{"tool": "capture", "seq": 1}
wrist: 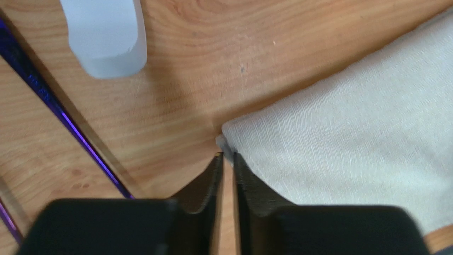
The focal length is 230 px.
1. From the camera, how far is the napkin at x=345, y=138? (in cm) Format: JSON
{"value_cm": 18}
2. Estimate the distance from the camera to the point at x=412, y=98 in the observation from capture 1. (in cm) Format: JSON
{"value_cm": 18}
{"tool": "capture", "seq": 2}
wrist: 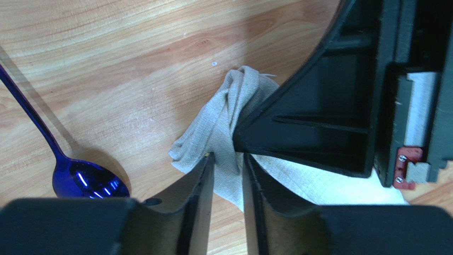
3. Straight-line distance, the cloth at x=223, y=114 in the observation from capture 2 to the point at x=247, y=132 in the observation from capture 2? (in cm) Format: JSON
{"value_cm": 2}
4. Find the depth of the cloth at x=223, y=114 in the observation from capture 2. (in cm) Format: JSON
{"value_cm": 15}
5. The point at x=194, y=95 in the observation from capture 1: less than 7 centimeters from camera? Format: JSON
{"value": false}
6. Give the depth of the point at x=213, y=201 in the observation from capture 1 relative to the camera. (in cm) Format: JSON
{"value_cm": 8}
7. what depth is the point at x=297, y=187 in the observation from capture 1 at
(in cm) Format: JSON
{"value_cm": 19}
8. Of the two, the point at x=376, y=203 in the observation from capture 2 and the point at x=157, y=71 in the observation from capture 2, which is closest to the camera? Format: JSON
{"value": "point at x=157, y=71 in the observation from capture 2"}
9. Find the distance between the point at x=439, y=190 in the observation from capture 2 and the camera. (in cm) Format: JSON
{"value_cm": 23}
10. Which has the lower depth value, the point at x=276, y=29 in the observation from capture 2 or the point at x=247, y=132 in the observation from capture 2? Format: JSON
{"value": "point at x=247, y=132 in the observation from capture 2"}
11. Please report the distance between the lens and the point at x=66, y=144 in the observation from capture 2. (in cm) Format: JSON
{"value_cm": 16}
